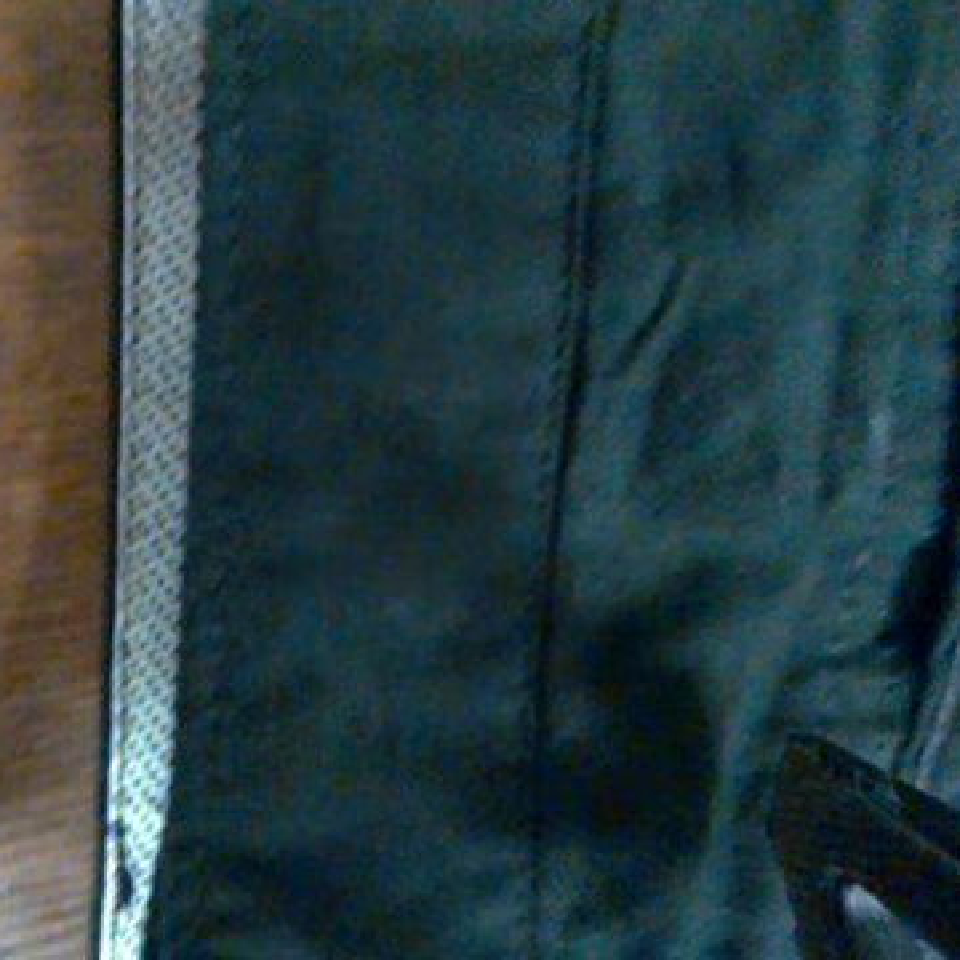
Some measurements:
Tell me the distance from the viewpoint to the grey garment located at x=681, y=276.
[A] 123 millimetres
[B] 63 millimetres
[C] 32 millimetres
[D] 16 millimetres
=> A
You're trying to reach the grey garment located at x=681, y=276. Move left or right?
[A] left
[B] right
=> B
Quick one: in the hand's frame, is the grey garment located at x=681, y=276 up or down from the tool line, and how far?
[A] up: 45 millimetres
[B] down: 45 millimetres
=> A
